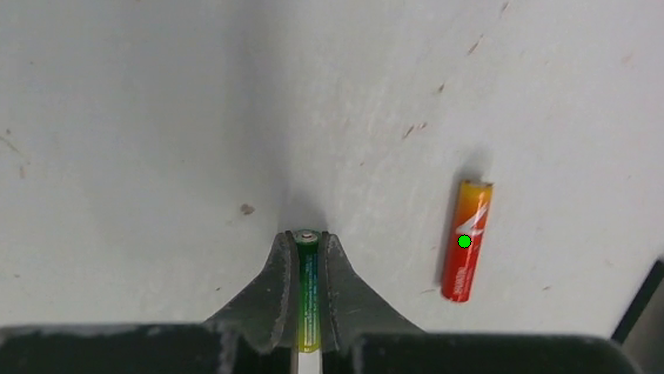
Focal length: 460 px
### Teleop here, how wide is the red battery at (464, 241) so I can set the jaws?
0.4 inches

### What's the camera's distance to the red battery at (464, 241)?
6.0 inches

